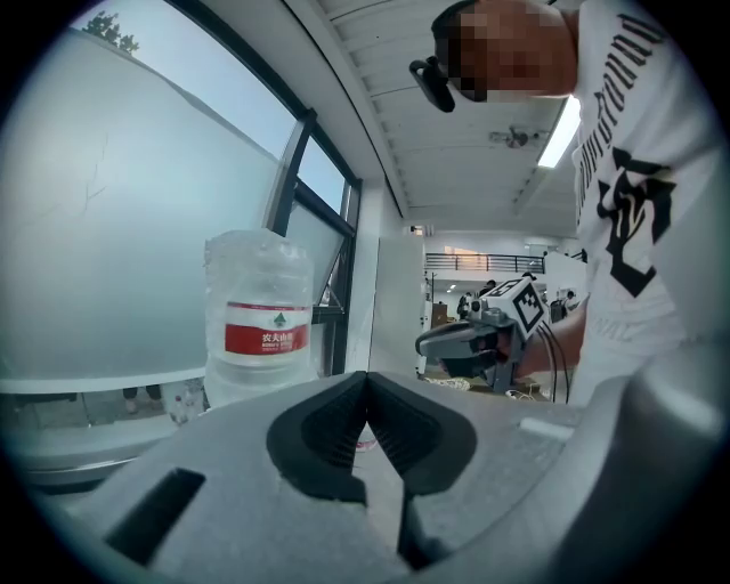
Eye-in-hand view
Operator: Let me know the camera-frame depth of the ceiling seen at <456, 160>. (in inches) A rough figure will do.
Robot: Roughly 63 in.
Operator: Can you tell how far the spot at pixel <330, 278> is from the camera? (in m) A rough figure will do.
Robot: About 1.71 m from the camera.
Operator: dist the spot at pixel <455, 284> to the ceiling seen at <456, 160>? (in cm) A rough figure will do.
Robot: About 554 cm, straight-line.
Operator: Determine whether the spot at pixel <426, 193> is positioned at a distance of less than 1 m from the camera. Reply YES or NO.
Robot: NO
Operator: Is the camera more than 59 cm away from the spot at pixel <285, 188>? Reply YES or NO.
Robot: YES
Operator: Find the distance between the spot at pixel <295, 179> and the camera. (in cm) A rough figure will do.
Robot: Estimated at 94 cm.
